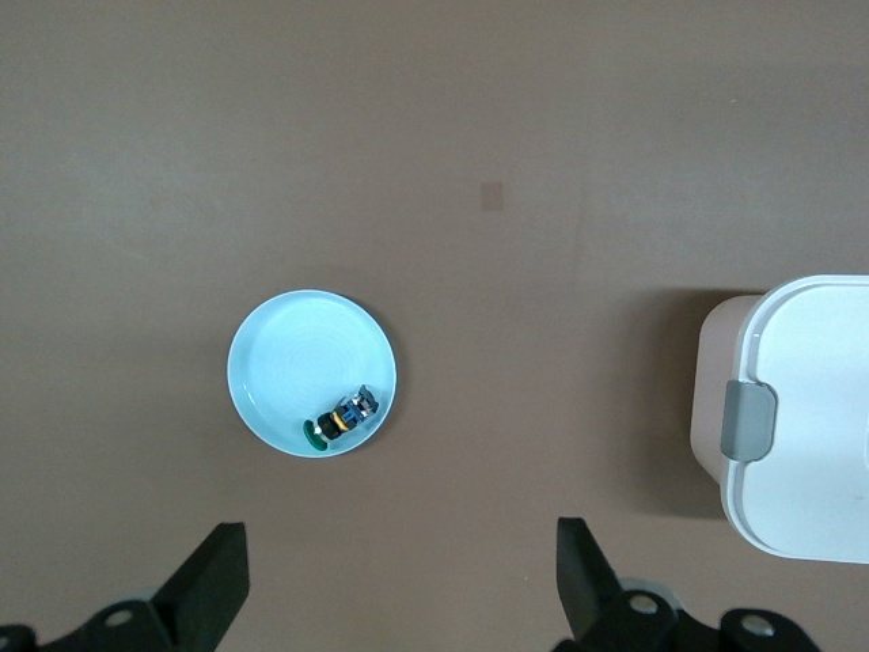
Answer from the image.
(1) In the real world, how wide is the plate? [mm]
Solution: Around 182 mm
